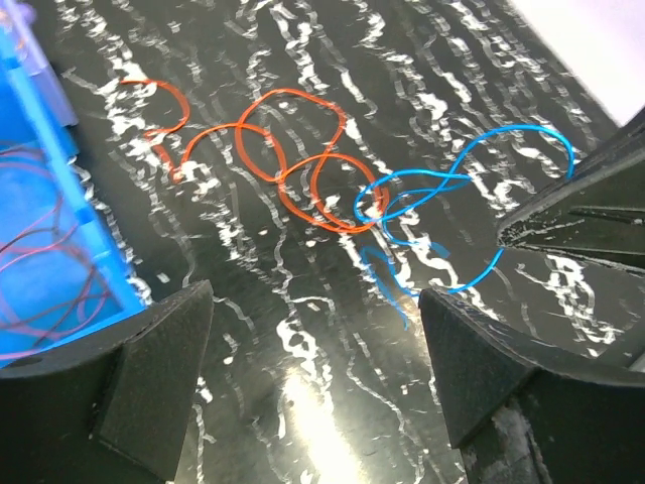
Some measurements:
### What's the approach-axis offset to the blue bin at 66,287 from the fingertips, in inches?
Approx. 4.1 inches.

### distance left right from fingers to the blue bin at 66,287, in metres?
Left: 0.218 metres.

